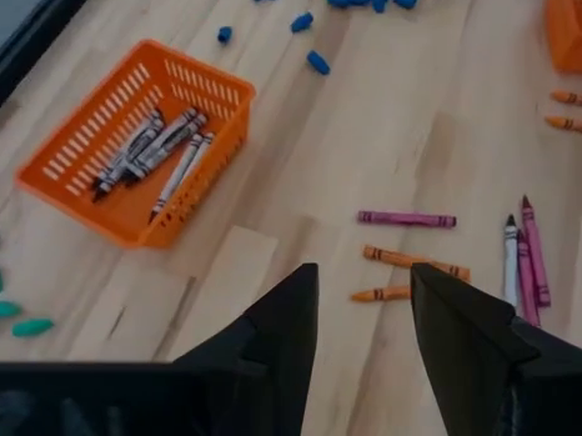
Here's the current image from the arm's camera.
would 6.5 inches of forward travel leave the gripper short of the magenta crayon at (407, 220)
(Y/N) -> Y
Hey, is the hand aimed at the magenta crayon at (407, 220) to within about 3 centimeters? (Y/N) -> N
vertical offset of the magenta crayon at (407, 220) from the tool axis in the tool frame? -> down 2.4 inches
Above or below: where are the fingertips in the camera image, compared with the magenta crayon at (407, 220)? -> below
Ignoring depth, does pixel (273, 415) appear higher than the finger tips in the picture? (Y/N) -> N
